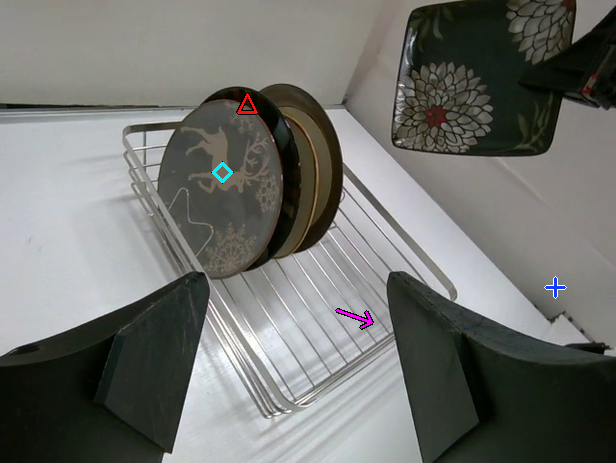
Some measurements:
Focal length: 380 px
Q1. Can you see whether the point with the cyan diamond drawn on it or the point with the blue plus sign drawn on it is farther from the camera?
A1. The point with the blue plus sign drawn on it.

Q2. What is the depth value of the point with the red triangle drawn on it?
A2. 42.0 centimeters.

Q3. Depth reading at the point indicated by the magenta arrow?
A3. 56.1 centimeters.

